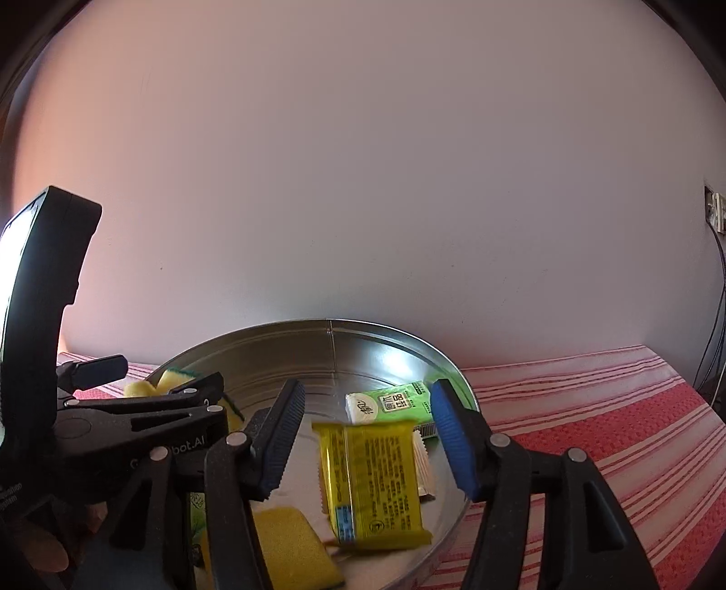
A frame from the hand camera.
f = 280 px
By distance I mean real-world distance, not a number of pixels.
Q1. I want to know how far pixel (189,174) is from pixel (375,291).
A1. 224 mm

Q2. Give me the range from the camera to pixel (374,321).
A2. 265 mm

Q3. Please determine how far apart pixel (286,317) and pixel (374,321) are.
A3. 86 mm

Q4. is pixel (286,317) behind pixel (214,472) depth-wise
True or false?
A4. True

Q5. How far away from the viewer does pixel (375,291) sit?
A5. 253 mm

